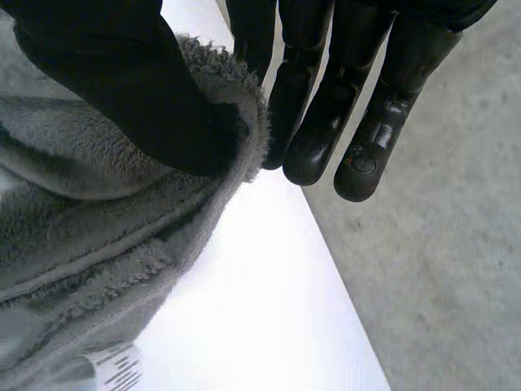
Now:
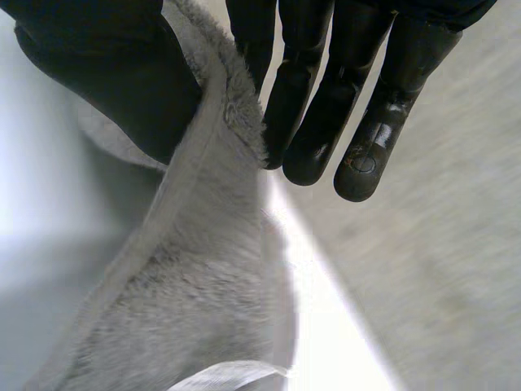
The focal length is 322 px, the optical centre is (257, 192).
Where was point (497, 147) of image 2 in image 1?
[512, 161]
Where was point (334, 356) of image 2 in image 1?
[327, 337]
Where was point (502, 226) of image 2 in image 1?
[504, 238]
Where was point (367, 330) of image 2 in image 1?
[361, 317]
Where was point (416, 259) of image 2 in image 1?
[416, 259]
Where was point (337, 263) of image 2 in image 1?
[341, 253]
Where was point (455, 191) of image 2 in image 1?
[463, 200]
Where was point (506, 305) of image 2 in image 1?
[495, 312]
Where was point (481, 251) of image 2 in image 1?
[480, 259]
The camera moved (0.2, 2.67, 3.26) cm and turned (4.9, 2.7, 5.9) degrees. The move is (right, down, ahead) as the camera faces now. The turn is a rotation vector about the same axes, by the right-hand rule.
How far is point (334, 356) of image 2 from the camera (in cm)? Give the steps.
Match in image 1: (327, 337)
Lens distortion: small
Without the rotation = (327, 337) rotated by (-4.9, -2.7, -5.9) degrees = (330, 362)
Shift in y = 362 - 356 = 6 px, too small to triangulate
Estimated depth ≈ 46.8 cm
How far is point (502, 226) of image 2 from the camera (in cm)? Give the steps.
Match in image 1: (504, 238)
Lens distortion: small
Without the rotation = (504, 238) rotated by (-4.9, -2.7, -5.9) degrees = (488, 240)
Shift in x = 488 - 502 = -14 px
Pixels from centre = 488 - 257 = 231 px
Depth = (focal length * move right - pixels from centre * move ahead) / shift = (322 * 0.2 - 231 * 3.26) / (-14) = (64.4 - 753.06) / (-14) = -688.66 / (-14) = 49.2 cm
